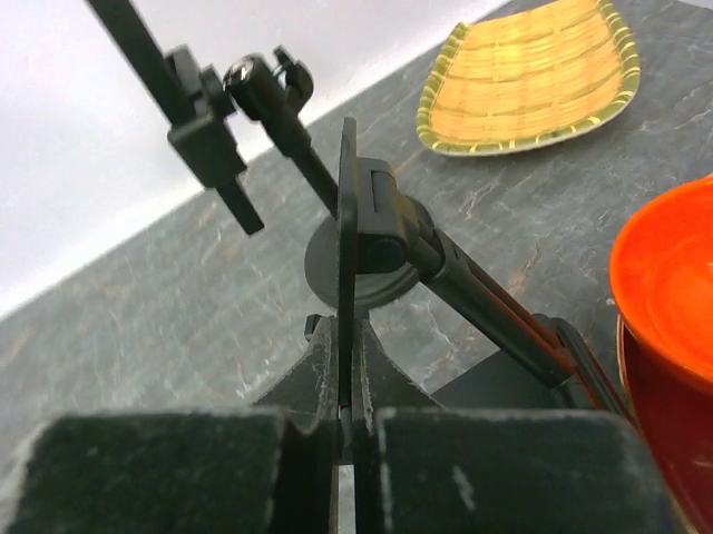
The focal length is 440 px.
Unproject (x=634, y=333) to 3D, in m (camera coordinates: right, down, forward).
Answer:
(0.120, 0.028, 0.185)

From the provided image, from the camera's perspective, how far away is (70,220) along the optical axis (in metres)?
0.546

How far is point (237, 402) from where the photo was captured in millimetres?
327

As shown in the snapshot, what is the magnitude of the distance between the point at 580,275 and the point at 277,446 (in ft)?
0.921

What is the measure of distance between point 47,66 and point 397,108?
1.181ft

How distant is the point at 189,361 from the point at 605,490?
1.262 feet

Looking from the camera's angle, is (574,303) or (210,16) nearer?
(574,303)

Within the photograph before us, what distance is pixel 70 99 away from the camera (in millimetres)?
462

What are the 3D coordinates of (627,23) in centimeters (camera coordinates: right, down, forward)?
(25.0, -22.4, 39.4)

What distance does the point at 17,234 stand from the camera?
536 mm

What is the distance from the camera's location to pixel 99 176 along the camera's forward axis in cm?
52.2

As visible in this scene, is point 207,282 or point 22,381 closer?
point 207,282

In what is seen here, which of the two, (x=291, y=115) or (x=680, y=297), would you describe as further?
(x=291, y=115)

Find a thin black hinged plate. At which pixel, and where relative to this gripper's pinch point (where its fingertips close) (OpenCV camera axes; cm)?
[348, 189], offset (0.0, -3.9, -4.6)

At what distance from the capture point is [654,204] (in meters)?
0.211

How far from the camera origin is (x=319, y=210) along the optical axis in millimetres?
421

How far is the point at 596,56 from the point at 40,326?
2.117ft

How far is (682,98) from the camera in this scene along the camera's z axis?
318 mm
